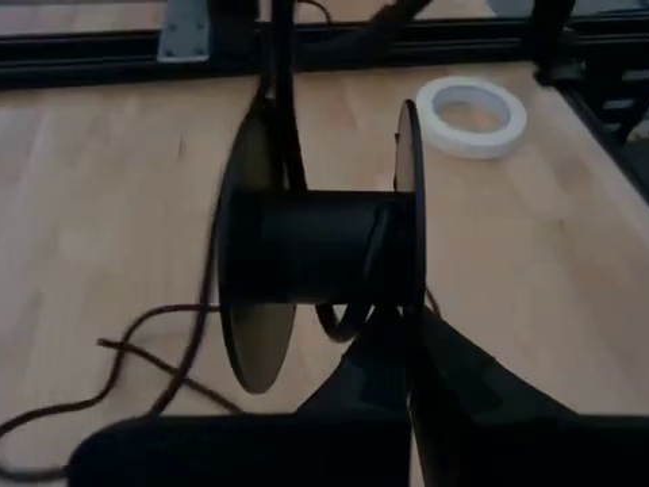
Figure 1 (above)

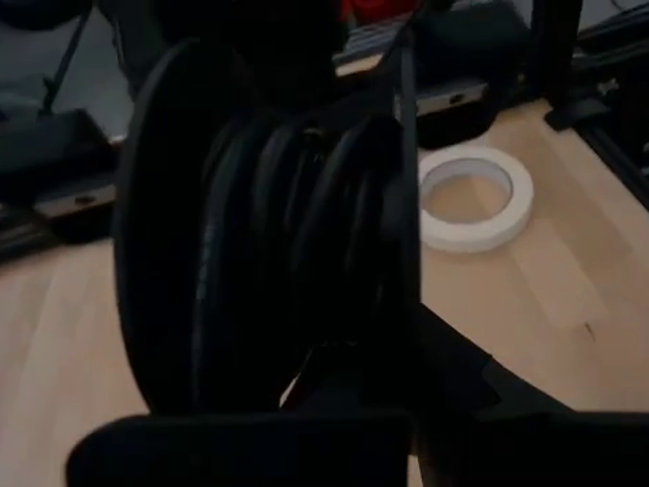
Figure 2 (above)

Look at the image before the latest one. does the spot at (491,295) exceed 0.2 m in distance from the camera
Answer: yes
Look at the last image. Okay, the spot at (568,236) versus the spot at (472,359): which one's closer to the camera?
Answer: the spot at (472,359)
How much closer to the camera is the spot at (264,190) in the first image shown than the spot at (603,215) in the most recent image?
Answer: 0.217 m
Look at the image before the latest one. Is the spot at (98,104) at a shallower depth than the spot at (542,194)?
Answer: no
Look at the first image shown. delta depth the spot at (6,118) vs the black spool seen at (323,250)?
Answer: ~0.335 m
